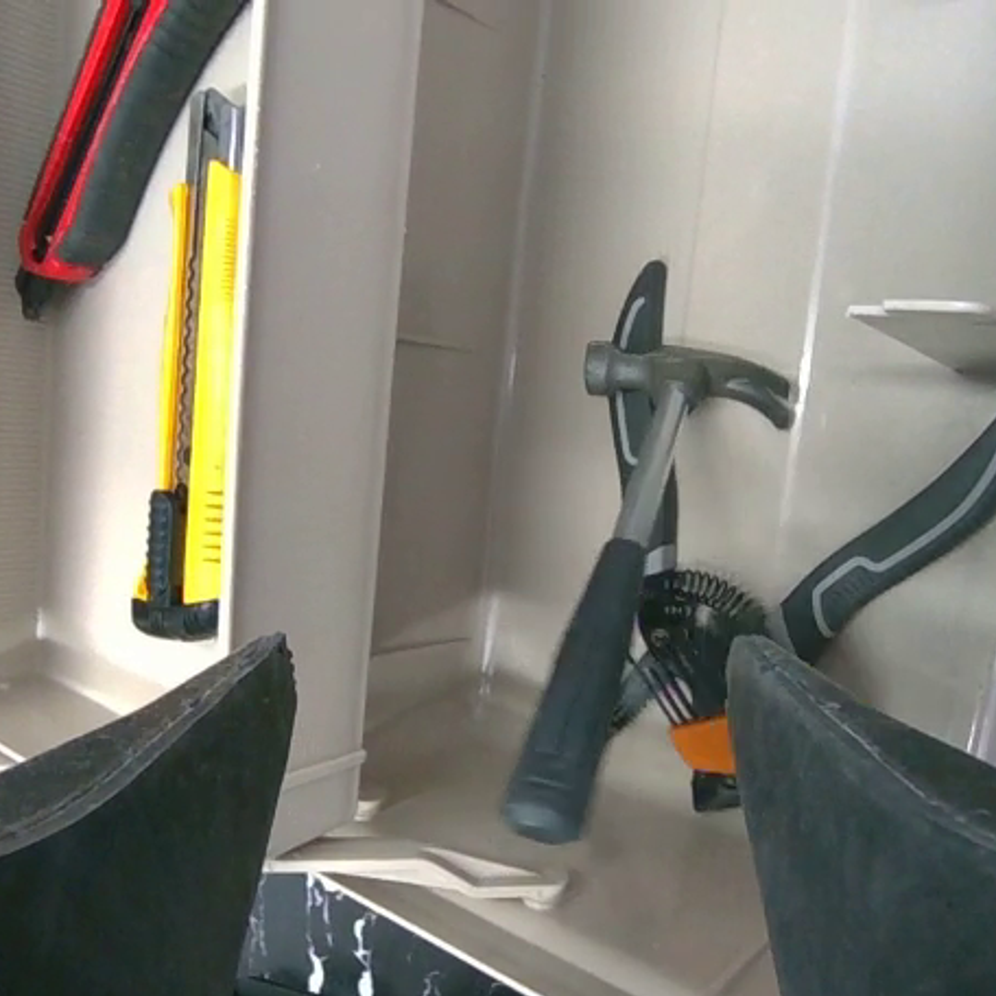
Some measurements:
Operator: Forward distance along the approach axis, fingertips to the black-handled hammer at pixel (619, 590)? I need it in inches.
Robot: Still 3.5 inches.
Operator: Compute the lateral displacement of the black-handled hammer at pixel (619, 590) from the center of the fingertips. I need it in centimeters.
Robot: Estimate: 3.3 centimeters right.
